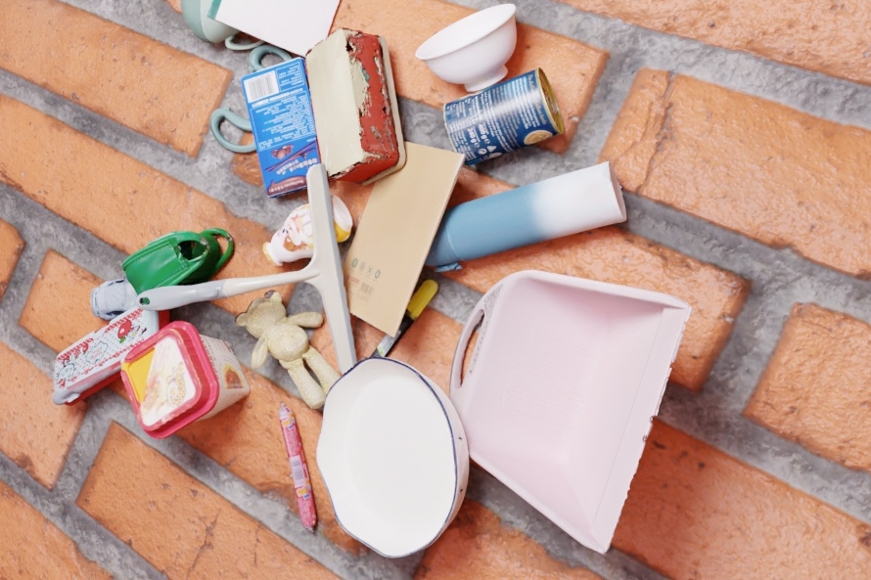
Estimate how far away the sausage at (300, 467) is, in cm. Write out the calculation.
Edges: (284, 403), (311, 530)
Actual span across the line of sight ≈ 15.3 cm
Span in pixels = sqrt((311 - 284)^2 + (530 - 403)^2) = 130 px
Focal length ≈ 900 px
Depth = focal length * actual span / span in pixels = 900 * 15.3 / 130 = 105.9 cm
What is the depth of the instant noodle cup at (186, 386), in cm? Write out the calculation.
Edges: (132, 407), (235, 355)
Actual span across the line of sight ≈ 14.0 cm
Span in pixels = sqrt((235 - 132)^2 + (407 - 355)^2) = 115 px
Depth = focal length * actual span / span in pixels = 900 * 14.0 / 115 = 109.6 cm
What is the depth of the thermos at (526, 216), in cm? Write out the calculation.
Edges: (433, 243), (622, 192)
Actual span across the line of sight ≈ 20.8 cm
Span in pixels = sqrt((622 - 433)^2 + (243 - 192)^2) = 196 px
Depth = focal length * actual span / span in pixels = 900 * 20.8 / 196 = 95.5 cm
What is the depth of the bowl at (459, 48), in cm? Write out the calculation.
Edges: (415, 55), (516, 8)
Actual span across the line of sight ≈ 12.3 cm
Span in pixels = sqrt((516 - 415)^2 + (55 - 8)^2) = 111 px
Depth = focal length * actual span / span in pixels = 900 * 12.3 / 111 = 99.7 cm
